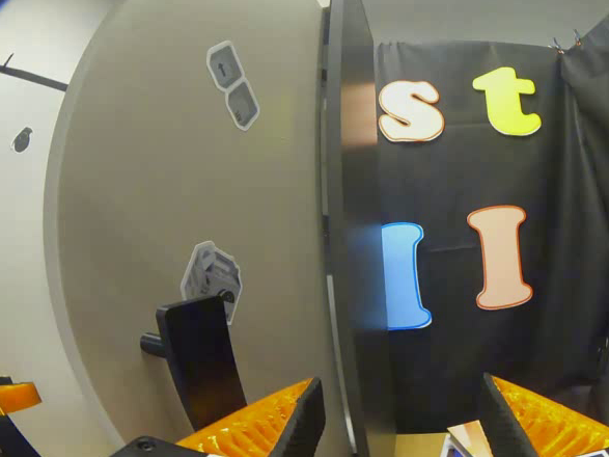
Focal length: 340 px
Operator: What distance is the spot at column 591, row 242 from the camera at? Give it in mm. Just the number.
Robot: 618
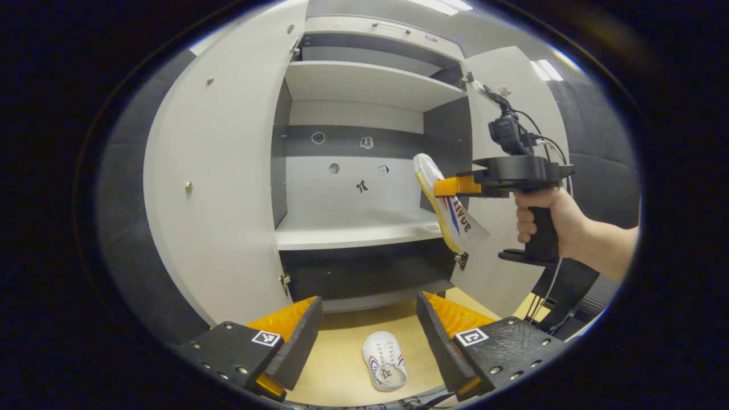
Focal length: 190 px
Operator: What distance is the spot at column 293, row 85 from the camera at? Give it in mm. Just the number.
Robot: 387
